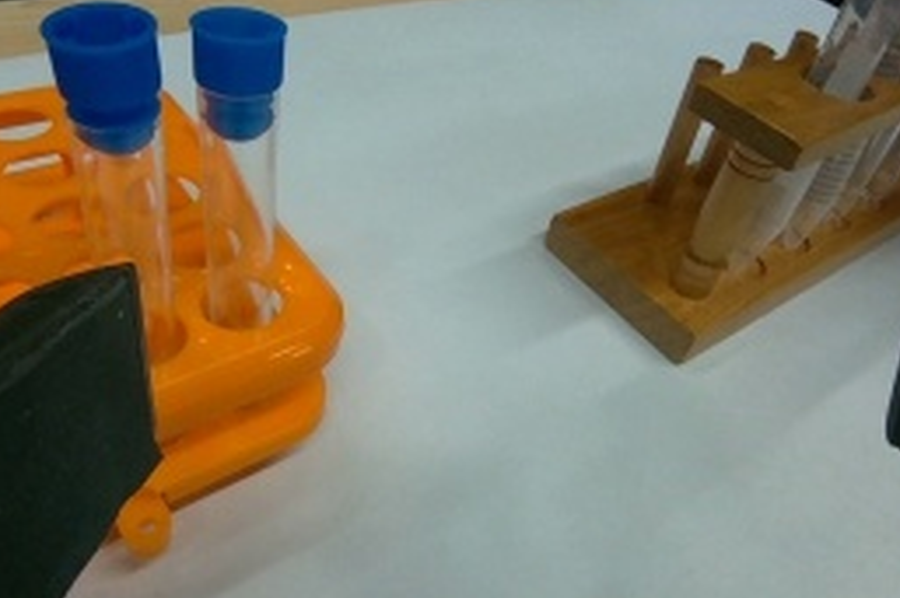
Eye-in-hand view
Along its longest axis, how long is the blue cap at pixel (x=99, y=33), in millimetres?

23 millimetres

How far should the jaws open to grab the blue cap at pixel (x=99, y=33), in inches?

0.6 inches

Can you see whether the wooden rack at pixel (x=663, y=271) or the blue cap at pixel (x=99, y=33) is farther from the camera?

the wooden rack

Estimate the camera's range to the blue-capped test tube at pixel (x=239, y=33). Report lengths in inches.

5.1 inches

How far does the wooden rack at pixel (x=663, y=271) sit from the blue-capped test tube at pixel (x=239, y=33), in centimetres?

17.4 centimetres

